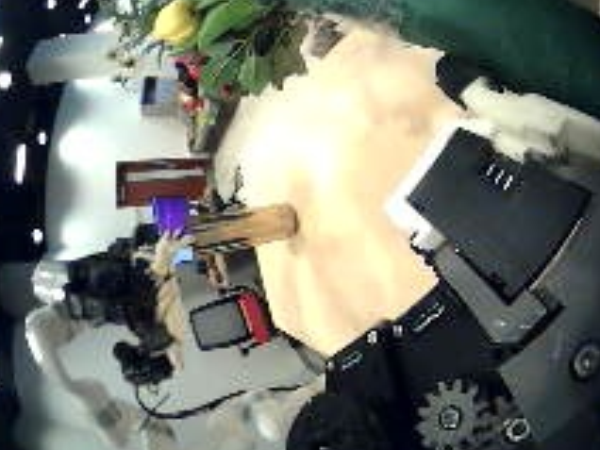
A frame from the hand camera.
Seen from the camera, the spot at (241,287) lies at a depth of 6.6 ft.
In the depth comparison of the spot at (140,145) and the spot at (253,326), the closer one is the spot at (253,326).
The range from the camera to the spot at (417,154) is 1.0 ft.
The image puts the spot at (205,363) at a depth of 6.5 ft.
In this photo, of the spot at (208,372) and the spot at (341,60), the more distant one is the spot at (208,372).
